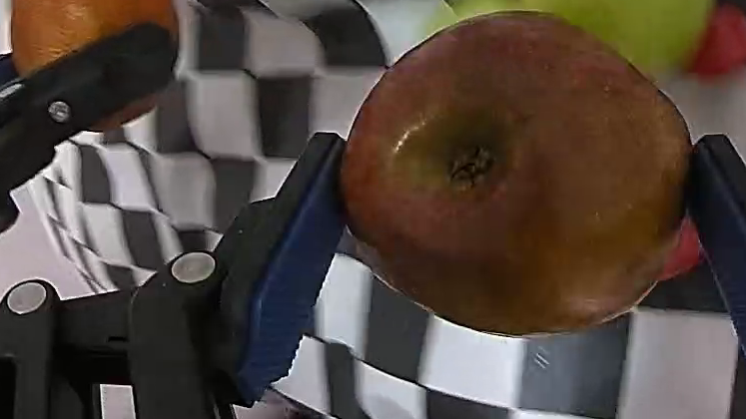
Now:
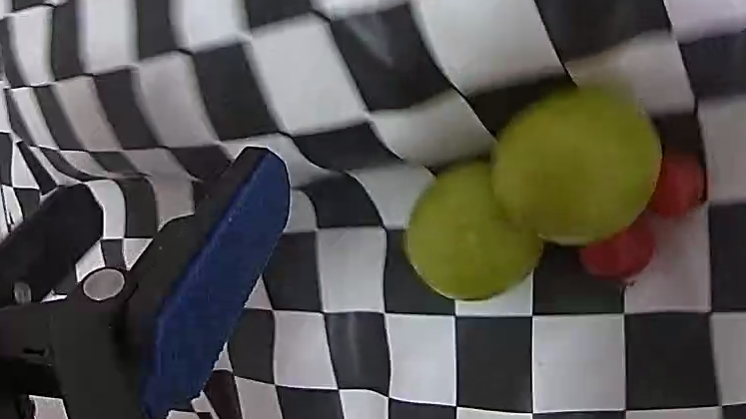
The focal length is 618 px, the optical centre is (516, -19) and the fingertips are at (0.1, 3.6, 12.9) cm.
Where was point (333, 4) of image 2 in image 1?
out of view
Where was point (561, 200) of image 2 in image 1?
[591, 21]
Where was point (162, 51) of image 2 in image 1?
out of view
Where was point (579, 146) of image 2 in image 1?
out of view
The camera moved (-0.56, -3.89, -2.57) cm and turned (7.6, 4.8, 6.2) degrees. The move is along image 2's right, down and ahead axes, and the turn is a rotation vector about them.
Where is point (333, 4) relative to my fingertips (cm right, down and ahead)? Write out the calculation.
Match in image 1: out of view, so can't triangulate
Depth by eye: about 21.8 cm
Right of the camera: about -6.7 cm
Down from the camera: about 0.8 cm
Offset = (right, down, depth) - fingertips = (-6.7, 0.8, 21.8) - (0.1, 3.6, 12.9) = (-6.8, -2.8, 8.9) cm
Would closing now pinch that exact spot? no
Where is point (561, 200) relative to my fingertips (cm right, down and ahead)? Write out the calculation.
Match in image 1: (591, 21)
Lens distortion: too large to triangulate
Depth by eye: about 19.4 cm
Right of the camera: about 1.5 cm
Down from the camera: about 7.2 cm
Offset = (right, down, depth) - fingertips = (1.5, 7.2, 19.4) - (0.1, 3.6, 12.9) = (1.4, 3.6, 6.5) cm
Would closing now pinch that exact spot? no
